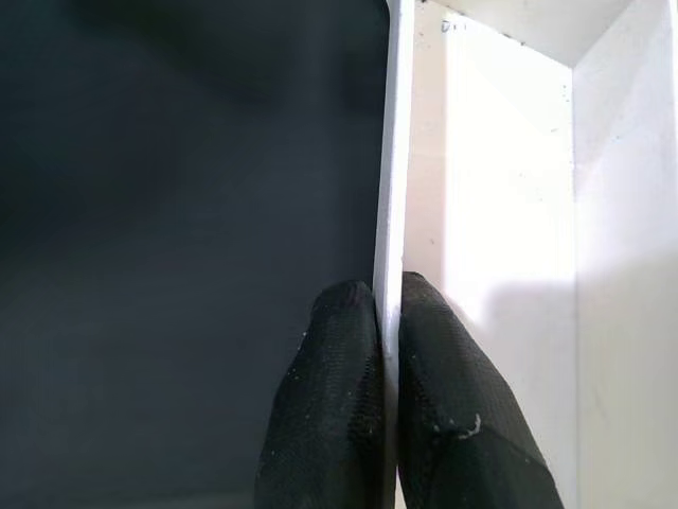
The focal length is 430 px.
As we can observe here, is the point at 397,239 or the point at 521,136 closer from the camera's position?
the point at 397,239

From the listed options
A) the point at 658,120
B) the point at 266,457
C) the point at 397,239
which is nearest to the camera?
the point at 266,457

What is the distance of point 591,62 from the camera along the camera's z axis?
179 mm

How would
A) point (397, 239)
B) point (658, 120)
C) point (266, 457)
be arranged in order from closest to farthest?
point (266, 457), point (397, 239), point (658, 120)

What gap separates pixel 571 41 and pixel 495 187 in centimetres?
7.6

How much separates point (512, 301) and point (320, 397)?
0.113 m

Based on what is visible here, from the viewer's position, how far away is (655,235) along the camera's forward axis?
138 mm

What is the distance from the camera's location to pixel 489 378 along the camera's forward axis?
6.4cm

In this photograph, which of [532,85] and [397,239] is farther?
[532,85]

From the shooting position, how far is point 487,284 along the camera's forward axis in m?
0.152

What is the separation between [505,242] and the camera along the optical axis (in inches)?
6.18

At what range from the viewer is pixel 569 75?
187 millimetres

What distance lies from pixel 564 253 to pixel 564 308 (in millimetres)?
21

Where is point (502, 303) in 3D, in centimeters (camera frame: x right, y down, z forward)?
(5.7, 1.8, 15.2)

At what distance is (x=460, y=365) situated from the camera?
0.212ft

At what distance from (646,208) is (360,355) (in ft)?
0.424

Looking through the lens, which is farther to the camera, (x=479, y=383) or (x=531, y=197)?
(x=531, y=197)

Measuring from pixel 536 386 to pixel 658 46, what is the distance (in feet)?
0.403

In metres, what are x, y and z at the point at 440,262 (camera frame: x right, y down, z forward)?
(0.034, 0.004, 0.148)

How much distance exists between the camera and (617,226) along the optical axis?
0.502ft

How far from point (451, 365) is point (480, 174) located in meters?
0.111

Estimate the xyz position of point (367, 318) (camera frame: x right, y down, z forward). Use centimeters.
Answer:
(0.4, 1.1, 7.2)

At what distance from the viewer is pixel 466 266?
151mm
